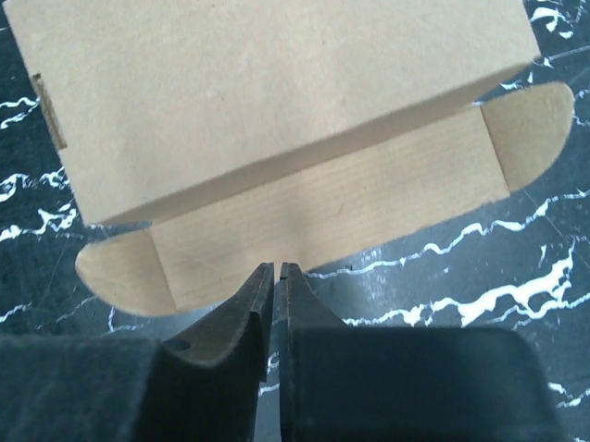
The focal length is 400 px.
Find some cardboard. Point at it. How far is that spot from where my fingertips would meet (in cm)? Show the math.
Where the fingertips would meet: pixel (274, 271), depth ~ 14.9 cm
Cardboard: pixel (267, 123), depth ~ 14.8 cm
Ahead = object depth - fingertip depth = 14.8 - 14.9 = -0.1 cm
Right of the fingertips ~ -0.3 cm
Down from the fingertips ~ -5.5 cm
Distance = sqrt(ahead**2 + right**2 + down**2) = sqrt((-0.1)**2 + (-0.3)**2 + (-5.5)**2) = 5.5 cm
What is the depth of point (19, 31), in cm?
14.9
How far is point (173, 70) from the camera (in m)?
0.147
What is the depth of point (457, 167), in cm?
20.0
